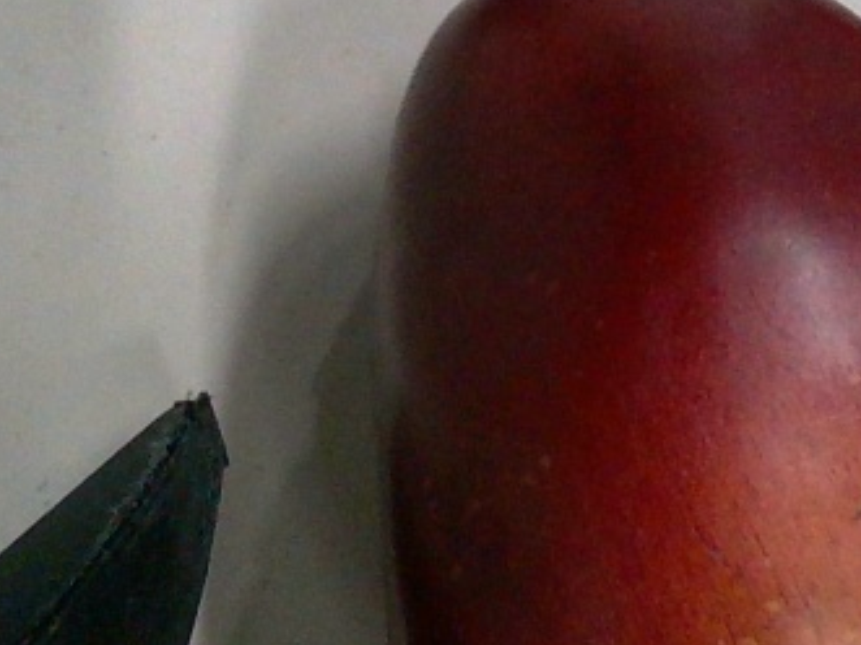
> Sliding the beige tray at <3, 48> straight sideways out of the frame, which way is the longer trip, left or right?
right
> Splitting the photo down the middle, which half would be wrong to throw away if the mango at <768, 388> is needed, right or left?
right
